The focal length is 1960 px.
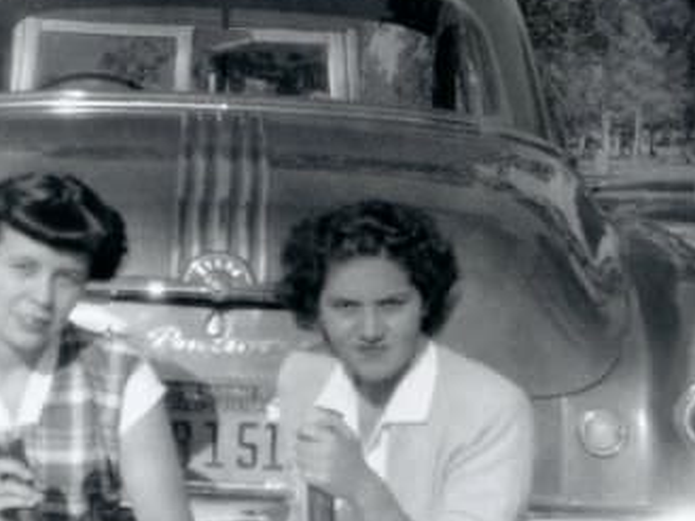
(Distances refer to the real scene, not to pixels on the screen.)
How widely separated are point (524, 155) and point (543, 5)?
14827 millimetres

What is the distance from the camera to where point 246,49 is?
5317 millimetres

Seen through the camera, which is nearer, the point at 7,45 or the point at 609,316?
the point at 609,316

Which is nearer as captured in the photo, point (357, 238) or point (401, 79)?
point (357, 238)

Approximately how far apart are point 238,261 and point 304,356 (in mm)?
651

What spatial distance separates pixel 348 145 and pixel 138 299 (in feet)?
2.64

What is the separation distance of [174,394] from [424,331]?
0.76 m

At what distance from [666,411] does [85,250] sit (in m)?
1.39

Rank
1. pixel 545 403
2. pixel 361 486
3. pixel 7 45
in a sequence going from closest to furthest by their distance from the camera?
pixel 361 486 → pixel 545 403 → pixel 7 45

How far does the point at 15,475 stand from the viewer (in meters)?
2.86

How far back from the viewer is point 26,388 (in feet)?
10.4

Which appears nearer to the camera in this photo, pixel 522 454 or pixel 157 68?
pixel 522 454

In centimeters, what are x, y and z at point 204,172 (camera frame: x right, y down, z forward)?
(-31, -19, 419)

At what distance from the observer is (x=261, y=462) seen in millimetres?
3914

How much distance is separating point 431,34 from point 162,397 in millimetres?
2317

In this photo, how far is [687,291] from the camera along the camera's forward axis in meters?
4.14

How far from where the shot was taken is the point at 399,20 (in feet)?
17.5

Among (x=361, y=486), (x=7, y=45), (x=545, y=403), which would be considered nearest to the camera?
(x=361, y=486)

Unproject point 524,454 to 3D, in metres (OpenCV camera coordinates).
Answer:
(0.29, 0.31, 3.18)

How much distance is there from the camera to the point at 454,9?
5314 mm

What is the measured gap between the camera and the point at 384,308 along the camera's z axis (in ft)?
10.4

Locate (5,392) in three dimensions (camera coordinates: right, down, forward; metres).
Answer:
(-0.56, 0.22, 3.17)

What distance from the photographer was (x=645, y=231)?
4.56 meters
